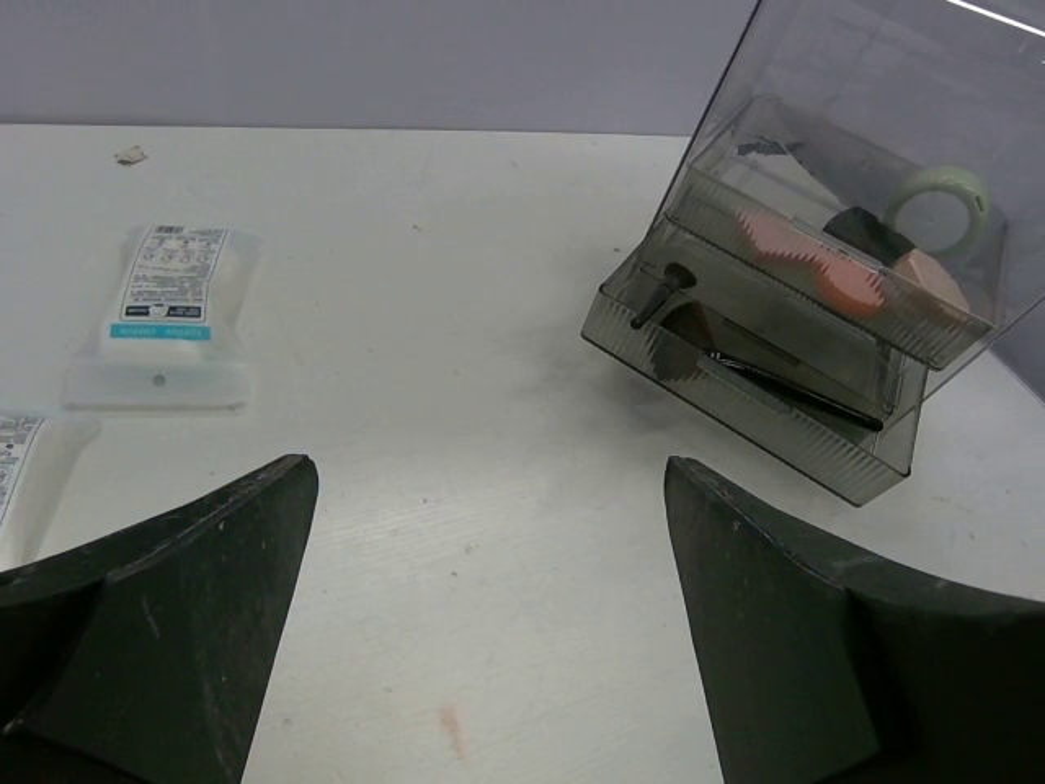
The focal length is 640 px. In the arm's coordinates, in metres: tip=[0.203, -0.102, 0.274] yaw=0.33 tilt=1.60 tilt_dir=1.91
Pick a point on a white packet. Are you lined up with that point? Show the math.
White packet: pixel (165, 350)
Going straight down, the gripper lands at: (381, 741)
Offset right in the image ≈ -0.178 m
Offset up in the image ≈ 0.217 m
Image right, in the arm's axes = (cos(yaw), sin(yaw)) = (cos(0.33), sin(0.33)) = (0.946, 0.324)
Image up, in the arm's axes = (-sin(yaw), cos(yaw)) = (-0.324, 0.946)
Move = offset right × image right + offset up × image up = -0.178 × (0.946, 0.324) + 0.217 × (-0.324, 0.946) = (-0.239, 0.148) m
Goal = tip + move = (0.203, -0.102) + (-0.239, 0.148) = (-0.036, 0.046) m
Length of the move = √((-0.239)² + 0.148²) = 0.281 m
Lined up (within 0.02 m)? 0.281 ≥ 0.02, so no
